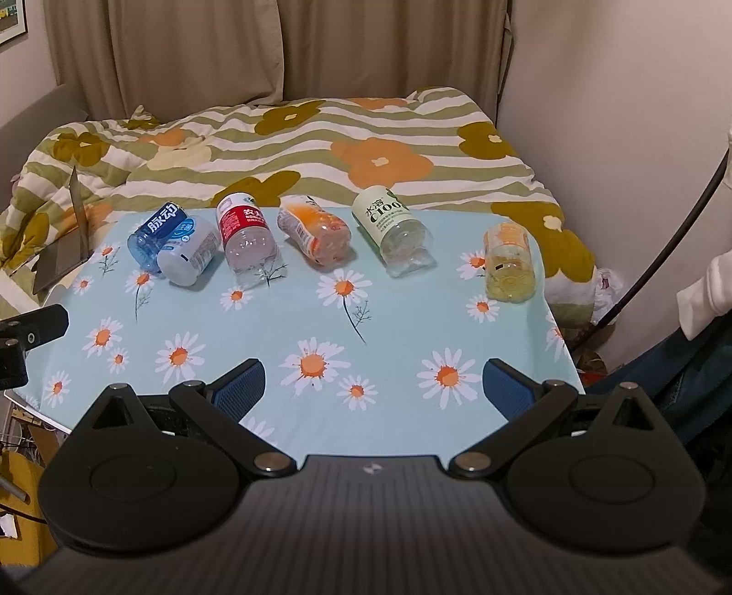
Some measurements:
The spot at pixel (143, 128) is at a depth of 123.7 cm.
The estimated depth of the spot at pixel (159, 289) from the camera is 38.2 cm.
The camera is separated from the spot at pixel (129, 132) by 112.1 cm.
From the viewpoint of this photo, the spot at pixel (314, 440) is 27.6 cm away.
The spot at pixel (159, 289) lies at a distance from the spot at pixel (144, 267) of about 5.0 cm.
